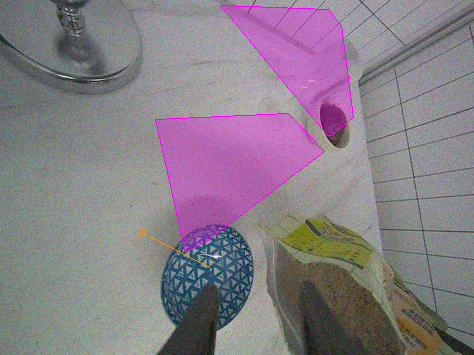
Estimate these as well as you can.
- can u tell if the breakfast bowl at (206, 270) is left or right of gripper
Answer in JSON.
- {"answer": "left"}
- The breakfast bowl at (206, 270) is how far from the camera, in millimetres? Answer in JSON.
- {"answer_mm": 251}
